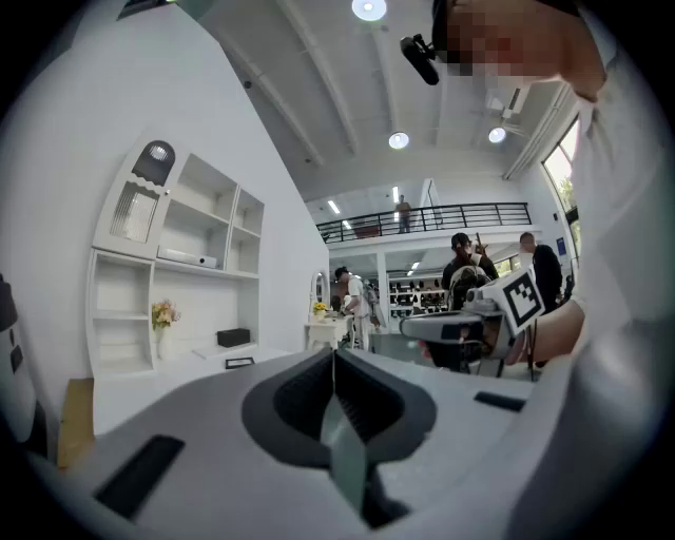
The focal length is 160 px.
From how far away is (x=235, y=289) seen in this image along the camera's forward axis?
114.0 cm

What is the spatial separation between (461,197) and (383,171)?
2.675 metres

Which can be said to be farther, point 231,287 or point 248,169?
point 248,169

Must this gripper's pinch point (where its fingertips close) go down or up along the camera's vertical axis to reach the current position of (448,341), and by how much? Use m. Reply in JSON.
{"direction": "down", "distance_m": 0.036}

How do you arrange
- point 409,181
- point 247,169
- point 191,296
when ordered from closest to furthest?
point 191,296, point 247,169, point 409,181

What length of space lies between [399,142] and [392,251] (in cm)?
297.7

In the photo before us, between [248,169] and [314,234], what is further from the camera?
[314,234]

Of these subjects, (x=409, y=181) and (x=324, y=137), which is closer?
(x=324, y=137)

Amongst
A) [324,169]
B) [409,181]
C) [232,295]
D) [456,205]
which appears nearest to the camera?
[232,295]

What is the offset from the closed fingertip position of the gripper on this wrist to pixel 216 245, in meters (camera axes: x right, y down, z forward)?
(-0.787, -0.209, 0.774)

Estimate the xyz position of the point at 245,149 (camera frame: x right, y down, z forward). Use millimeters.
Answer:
(-880, -1153, 1187)

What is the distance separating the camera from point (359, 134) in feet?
13.176

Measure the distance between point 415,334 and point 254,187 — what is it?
170.5 cm

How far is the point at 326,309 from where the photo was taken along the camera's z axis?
235.0cm

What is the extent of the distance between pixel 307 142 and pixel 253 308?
16.697 ft

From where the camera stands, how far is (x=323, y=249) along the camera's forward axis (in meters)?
2.896

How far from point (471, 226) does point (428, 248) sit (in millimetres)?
1499

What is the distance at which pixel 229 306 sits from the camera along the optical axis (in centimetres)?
106.5

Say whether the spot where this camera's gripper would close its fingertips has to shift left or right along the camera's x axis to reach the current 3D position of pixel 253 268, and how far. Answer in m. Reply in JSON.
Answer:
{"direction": "left", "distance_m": 0.631}

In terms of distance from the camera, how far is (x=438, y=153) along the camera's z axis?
4085 mm

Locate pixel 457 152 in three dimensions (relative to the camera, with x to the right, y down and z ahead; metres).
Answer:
(4.063, -3.958, 3.886)

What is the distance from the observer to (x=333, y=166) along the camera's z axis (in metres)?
5.029

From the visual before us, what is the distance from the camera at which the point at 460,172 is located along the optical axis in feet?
12.936

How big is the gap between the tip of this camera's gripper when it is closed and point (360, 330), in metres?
2.584

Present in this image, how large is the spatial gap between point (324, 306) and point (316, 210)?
15.073 feet

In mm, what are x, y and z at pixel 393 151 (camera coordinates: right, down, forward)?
(1916, -3974, 4472)

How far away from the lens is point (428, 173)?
4271 millimetres
